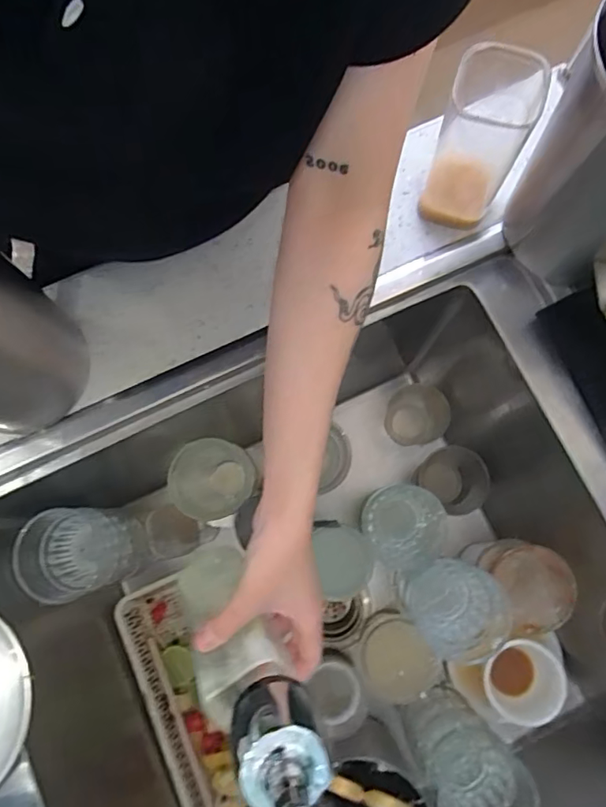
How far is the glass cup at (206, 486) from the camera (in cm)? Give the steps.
Opposite edges: (167, 480), (257, 480)
Real size ~ 11.1 cm
Size in the image = 257 - 167 = 90 px
Focal length ~ 530 px
Distance = focal length * real size / size in the image = 530 * 11.1 / 90 = 65.4 cm
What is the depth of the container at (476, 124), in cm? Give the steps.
Opposite edges: (513, 46), (461, 229)
Real size ~ 15.5 cm
Size in the image = sqrt((513 - 461)**2 + (229 - 46)**2) = 190 px
Distance = focal length * real size / size in the image = 530 * 15.5 / 190 = 43.2 cm
